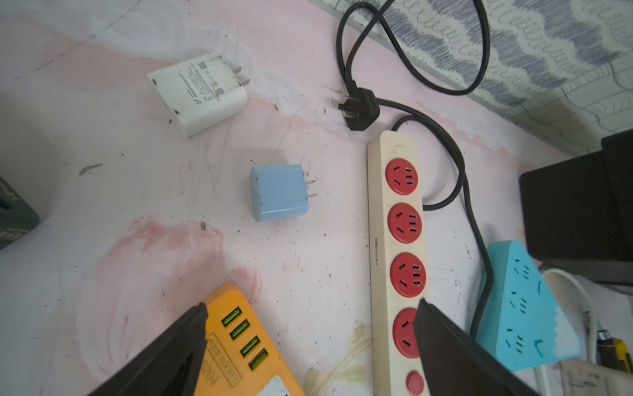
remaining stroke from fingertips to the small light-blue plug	9.4cm
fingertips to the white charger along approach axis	12.0cm
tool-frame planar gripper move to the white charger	Left by 8.5cm, then up by 7.6cm
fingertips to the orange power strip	7.1cm
